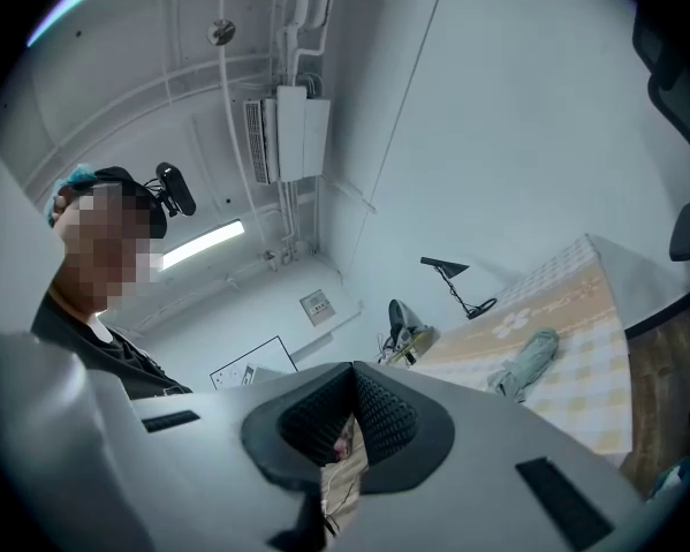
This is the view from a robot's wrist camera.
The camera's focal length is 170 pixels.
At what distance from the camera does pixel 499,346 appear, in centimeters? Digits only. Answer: 39
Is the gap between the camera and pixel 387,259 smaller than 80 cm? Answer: no
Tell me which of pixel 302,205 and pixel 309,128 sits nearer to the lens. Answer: pixel 309,128
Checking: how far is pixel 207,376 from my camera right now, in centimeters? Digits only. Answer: 185
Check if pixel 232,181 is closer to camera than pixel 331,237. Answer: yes
